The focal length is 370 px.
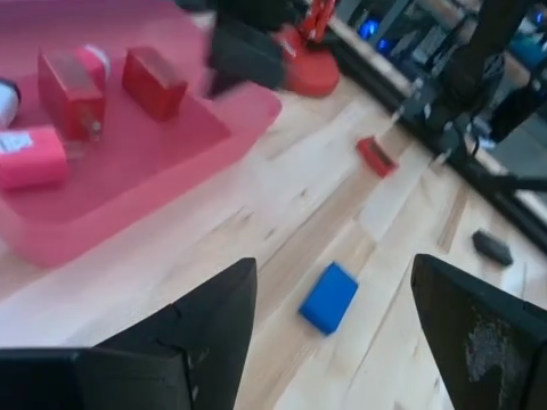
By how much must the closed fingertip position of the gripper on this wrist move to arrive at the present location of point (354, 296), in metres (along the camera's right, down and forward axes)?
(0.063, 0.073, 0.258)

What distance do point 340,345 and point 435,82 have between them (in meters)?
0.506

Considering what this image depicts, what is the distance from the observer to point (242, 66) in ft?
0.861

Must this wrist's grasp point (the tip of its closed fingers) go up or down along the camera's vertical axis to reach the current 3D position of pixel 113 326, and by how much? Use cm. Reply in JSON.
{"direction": "down", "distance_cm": 6.2}

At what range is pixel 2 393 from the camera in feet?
0.124

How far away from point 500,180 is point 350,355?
1.547 feet

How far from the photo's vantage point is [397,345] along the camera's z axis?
354 mm

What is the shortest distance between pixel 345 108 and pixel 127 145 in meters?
0.360

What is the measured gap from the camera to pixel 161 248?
1.004 feet

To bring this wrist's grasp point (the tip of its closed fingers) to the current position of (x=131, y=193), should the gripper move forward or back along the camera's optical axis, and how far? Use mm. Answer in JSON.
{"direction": "forward", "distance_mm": 146}

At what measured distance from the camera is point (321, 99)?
0.571m

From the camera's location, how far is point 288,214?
15.45 inches

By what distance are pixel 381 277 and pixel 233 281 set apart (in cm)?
34.4

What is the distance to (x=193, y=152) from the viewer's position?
1.260 feet

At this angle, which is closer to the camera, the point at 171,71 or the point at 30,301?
the point at 30,301

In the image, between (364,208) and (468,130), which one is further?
(468,130)

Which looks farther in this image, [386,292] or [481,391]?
[386,292]

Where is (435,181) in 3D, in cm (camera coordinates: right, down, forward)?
(26.8, -3.8, 58.6)

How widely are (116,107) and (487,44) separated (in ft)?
1.601

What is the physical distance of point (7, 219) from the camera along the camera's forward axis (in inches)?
8.63

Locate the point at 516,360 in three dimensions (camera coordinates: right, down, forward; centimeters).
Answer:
(4.1, 2.6, 5.8)

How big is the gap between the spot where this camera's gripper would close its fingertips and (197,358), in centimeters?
5.5

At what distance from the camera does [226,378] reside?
78 mm

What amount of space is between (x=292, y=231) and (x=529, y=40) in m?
2.356

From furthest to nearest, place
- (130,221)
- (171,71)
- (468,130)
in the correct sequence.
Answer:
(468,130)
(171,71)
(130,221)

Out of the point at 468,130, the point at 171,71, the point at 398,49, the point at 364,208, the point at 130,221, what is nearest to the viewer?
the point at 130,221

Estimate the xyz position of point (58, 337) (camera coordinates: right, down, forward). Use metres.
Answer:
(-0.134, 0.083, 0.241)
